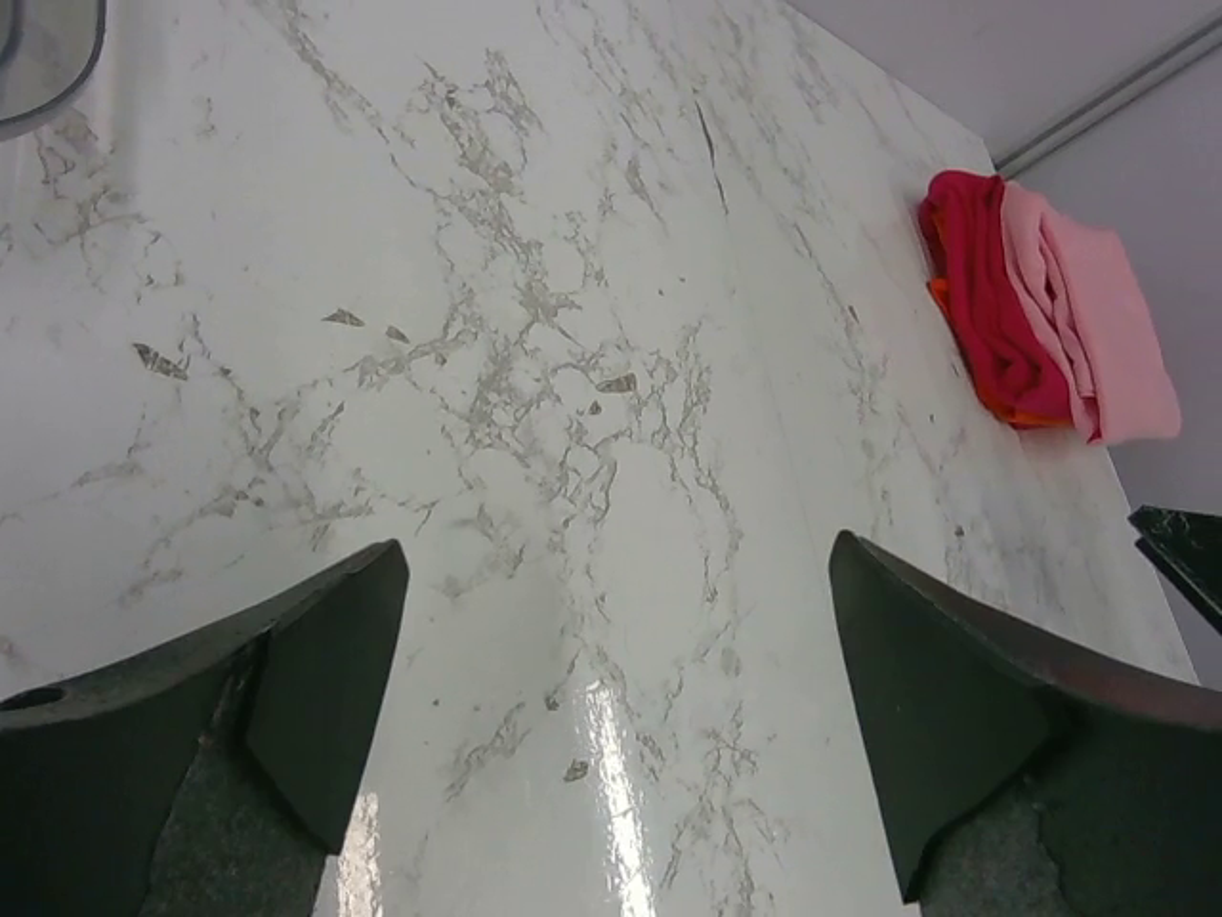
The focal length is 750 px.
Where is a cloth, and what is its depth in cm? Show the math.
Position in the image: (1066, 268)
Edges: (1037, 194), (1137, 436)
Size in pixels = sqrt((1137 - 1037)^2 + (436 - 194)^2) = 262 px
Real size: about 20.6 cm
Depth = focal length * real size / size in pixels = 750 * 20.6 / 262 = 59.0 cm
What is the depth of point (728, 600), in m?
0.343
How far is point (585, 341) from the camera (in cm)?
34.5
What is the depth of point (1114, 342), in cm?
59.3
